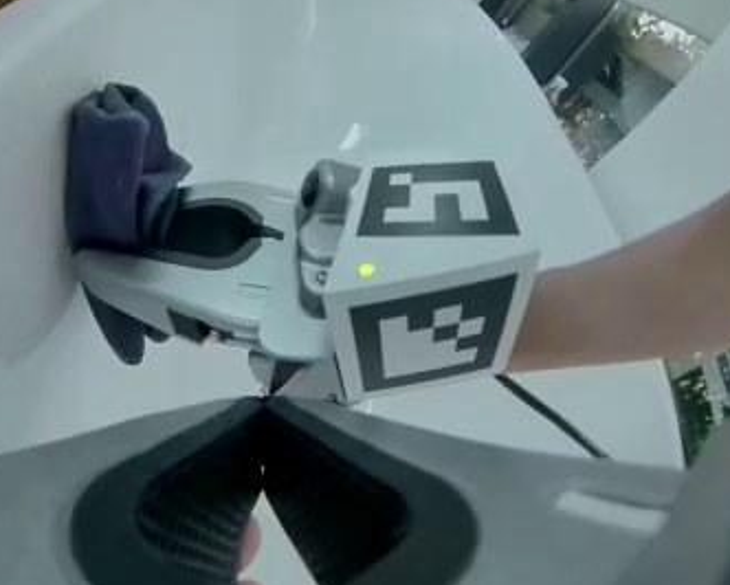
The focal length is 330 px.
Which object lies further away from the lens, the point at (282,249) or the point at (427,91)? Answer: The more distant is the point at (427,91).
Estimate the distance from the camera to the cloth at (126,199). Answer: Estimated at 4.3 inches.
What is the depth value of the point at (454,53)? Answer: I'd estimate 28.6 inches.
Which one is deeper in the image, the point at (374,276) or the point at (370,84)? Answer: The point at (370,84) is farther.
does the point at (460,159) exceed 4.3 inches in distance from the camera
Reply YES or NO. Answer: YES
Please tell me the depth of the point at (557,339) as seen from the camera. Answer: Roughly 6.8 inches from the viewpoint.
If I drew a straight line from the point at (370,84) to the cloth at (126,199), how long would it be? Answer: 32.4 inches
